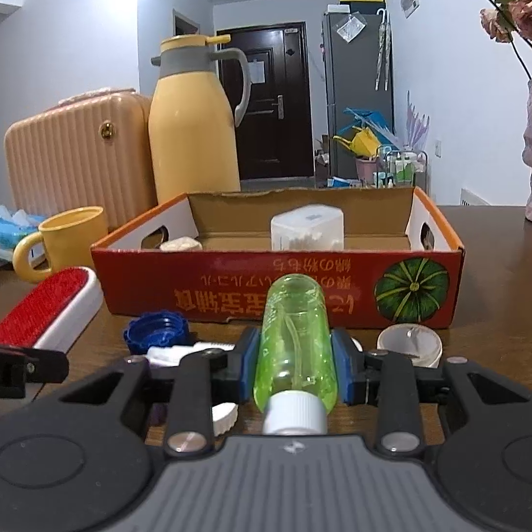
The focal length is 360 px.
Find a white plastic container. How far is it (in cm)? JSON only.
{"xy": [307, 227], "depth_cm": 29.0}
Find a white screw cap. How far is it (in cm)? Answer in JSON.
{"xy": [295, 414], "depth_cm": 9.1}
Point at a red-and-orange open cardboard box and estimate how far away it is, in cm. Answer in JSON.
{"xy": [229, 291], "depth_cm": 29.4}
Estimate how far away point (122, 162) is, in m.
0.511
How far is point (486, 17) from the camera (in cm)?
46.1
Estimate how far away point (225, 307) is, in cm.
30.2
